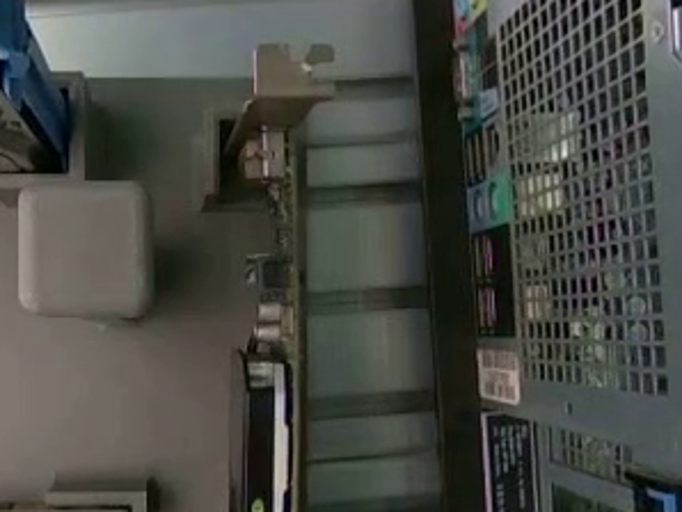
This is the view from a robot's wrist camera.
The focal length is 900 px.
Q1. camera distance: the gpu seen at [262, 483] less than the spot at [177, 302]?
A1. yes

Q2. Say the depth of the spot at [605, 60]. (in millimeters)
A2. approx. 235 mm

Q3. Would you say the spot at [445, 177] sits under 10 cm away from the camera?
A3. no

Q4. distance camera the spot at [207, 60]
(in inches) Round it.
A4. approx. 14 in

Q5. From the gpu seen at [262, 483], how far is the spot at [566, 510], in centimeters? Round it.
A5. approx. 12 cm

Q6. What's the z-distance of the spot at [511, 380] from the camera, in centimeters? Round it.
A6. approx. 30 cm

